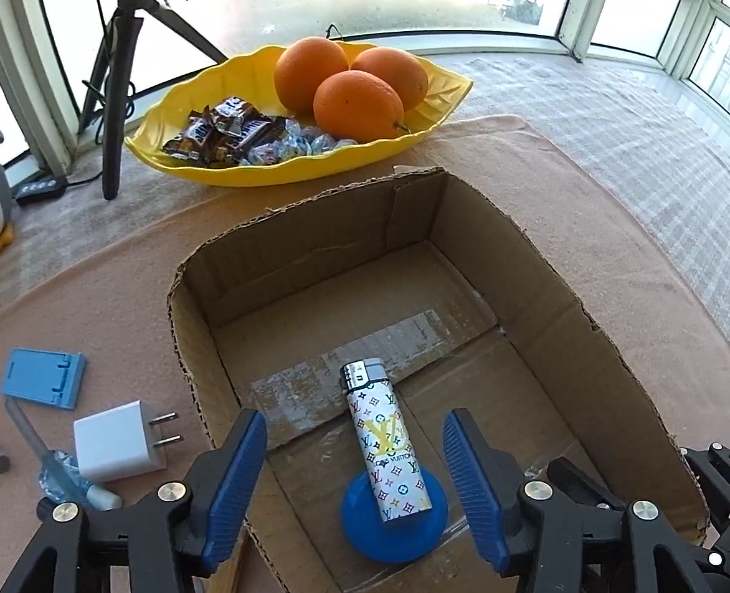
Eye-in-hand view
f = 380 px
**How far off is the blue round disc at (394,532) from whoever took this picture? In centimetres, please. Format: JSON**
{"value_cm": 14.5}

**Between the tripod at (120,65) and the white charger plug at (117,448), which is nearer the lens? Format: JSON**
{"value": "white charger plug"}

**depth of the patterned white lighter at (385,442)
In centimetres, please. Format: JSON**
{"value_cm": 16.0}

